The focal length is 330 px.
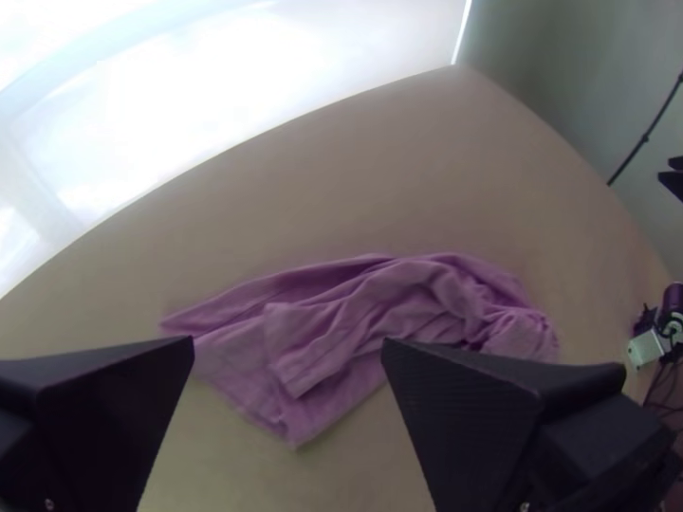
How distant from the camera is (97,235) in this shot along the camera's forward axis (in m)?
0.374

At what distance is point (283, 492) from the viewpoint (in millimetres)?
259

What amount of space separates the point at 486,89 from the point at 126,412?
2.630 ft

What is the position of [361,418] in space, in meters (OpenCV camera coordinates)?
(0.026, 0.164, 0.304)

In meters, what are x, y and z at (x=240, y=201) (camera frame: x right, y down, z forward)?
(-0.133, -0.073, 0.417)

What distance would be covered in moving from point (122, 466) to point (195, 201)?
16.08 inches

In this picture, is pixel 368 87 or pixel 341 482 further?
pixel 368 87

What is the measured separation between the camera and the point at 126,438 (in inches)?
2.23

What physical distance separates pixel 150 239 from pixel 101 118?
0.317 meters

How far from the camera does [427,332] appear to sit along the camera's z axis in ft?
1.105

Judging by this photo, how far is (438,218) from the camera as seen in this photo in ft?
1.416

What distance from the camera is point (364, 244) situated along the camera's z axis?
401 mm

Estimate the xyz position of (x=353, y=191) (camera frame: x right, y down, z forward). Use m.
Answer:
(0.017, -0.088, 0.440)

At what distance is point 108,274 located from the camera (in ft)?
1.142

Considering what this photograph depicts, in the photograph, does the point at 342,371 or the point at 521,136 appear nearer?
the point at 342,371

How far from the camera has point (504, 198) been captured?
46.4cm

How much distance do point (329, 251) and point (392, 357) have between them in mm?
287

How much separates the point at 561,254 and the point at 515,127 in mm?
290

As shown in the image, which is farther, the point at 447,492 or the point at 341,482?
the point at 341,482

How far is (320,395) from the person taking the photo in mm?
304

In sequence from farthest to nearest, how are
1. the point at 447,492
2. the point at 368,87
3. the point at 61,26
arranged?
the point at 368,87 → the point at 61,26 → the point at 447,492

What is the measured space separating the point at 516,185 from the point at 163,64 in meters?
0.656

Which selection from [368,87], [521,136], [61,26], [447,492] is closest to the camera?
[447,492]
